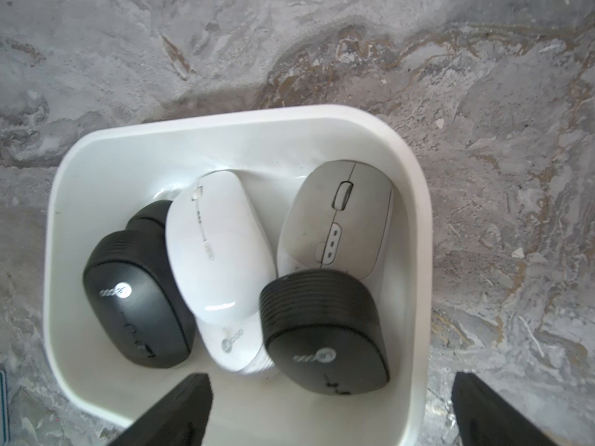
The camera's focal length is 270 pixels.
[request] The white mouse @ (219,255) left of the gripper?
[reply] yes
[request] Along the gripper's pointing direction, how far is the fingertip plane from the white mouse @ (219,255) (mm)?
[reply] 72 mm from the fingertips.
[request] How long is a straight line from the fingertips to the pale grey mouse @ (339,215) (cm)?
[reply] The pale grey mouse @ (339,215) is 8.3 cm away.
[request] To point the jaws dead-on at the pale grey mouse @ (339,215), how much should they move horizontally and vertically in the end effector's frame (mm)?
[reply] The sideways and vertical offset from the gripper's axis to the pale grey mouse @ (339,215) is 2 mm right and 30 mm up.
